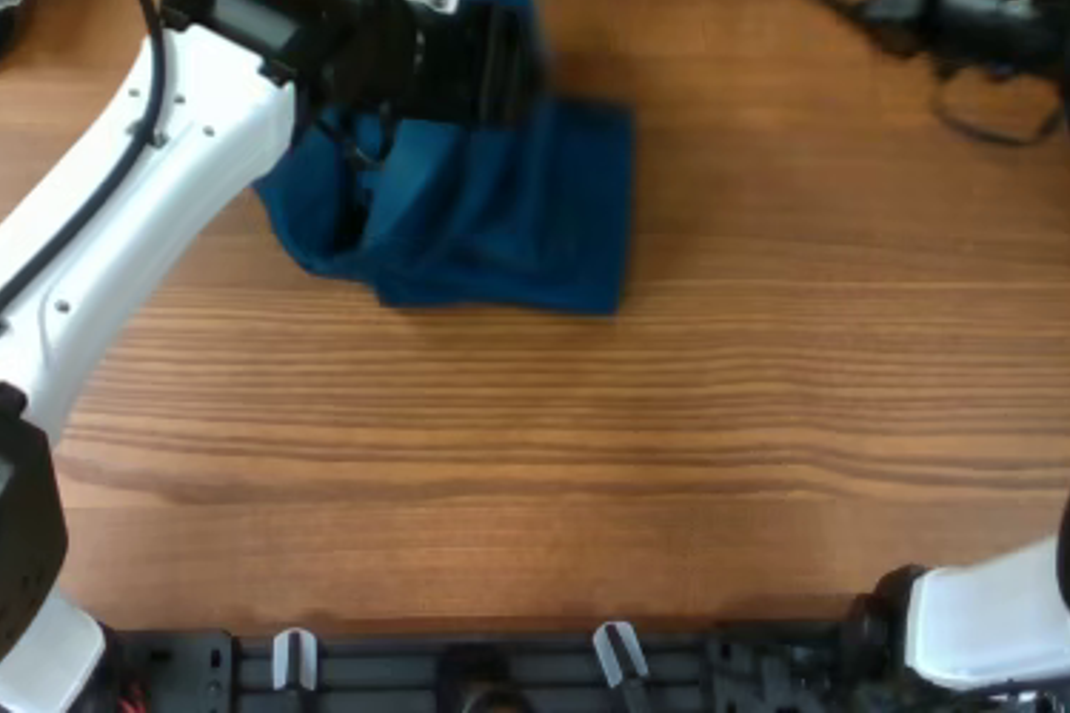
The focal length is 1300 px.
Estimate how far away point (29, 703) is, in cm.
63.5
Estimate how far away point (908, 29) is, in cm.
70.9
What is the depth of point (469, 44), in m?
0.690
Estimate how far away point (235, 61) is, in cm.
52.3
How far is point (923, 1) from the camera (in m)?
0.710
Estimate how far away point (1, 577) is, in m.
0.440
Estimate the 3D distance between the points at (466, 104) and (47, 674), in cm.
35.4
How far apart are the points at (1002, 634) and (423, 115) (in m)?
0.374
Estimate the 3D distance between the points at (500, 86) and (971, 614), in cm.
35.0
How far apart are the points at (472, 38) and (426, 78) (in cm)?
3.4
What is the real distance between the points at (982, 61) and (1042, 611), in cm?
30.7
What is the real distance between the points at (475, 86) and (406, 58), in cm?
4.6
